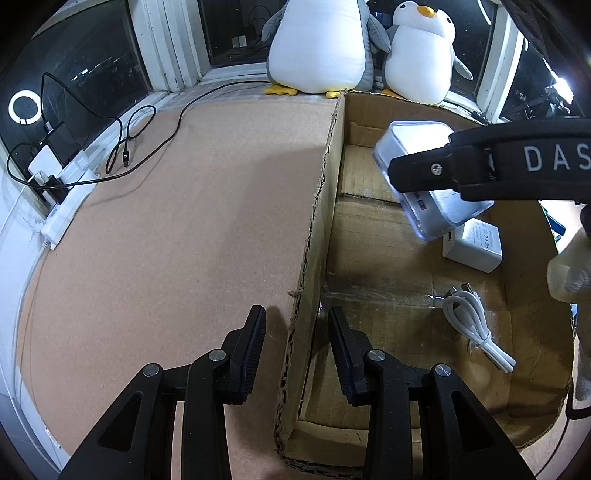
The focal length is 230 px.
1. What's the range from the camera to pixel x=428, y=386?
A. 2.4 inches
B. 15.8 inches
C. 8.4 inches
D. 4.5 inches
A. 2.4 inches
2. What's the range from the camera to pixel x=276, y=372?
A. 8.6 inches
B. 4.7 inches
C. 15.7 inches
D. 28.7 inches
B. 4.7 inches
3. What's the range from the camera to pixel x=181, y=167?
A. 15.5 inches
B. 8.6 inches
B. 8.6 inches
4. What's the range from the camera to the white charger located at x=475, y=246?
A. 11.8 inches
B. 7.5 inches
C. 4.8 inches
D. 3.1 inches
C. 4.8 inches
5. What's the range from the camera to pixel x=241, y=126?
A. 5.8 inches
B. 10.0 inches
B. 10.0 inches
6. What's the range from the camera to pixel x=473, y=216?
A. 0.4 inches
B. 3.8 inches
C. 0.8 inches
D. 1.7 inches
B. 3.8 inches
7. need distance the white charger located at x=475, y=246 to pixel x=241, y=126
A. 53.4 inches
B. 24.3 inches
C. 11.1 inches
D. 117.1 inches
C. 11.1 inches
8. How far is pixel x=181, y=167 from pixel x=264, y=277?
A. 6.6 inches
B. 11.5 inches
A. 6.6 inches
